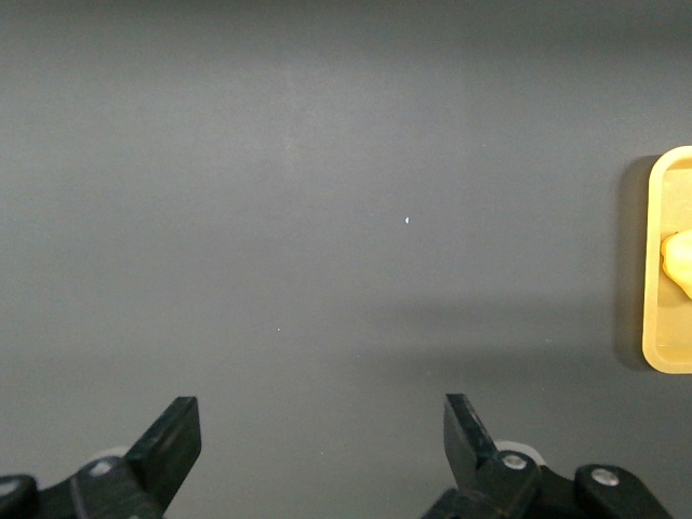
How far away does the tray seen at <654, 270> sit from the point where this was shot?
That's 48.0 centimetres.
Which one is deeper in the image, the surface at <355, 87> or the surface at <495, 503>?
The surface at <355, 87> is deeper.
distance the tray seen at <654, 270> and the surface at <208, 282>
About 54.3 centimetres, straight-line.
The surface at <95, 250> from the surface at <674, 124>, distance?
I get 73.3 centimetres.
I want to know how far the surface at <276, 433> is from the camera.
Somewhere near 57.4 centimetres.
